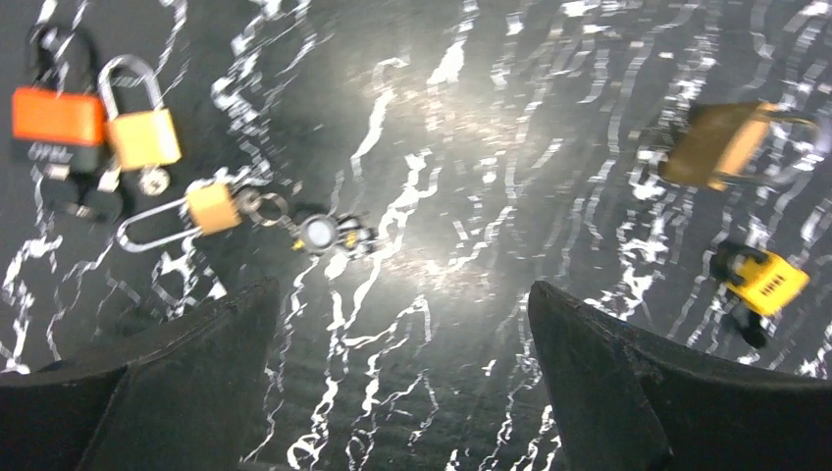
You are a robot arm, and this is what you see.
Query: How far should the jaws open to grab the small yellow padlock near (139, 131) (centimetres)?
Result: 3.3 centimetres
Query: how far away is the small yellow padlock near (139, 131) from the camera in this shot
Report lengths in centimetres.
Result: 25.7 centimetres
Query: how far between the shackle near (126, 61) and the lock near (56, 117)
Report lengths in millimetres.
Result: 50 millimetres
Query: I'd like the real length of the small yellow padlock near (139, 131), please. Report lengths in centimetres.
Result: 6.7 centimetres
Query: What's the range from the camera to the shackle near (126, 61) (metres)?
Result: 0.252 metres
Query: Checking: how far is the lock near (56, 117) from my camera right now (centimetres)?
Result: 24.0 centimetres
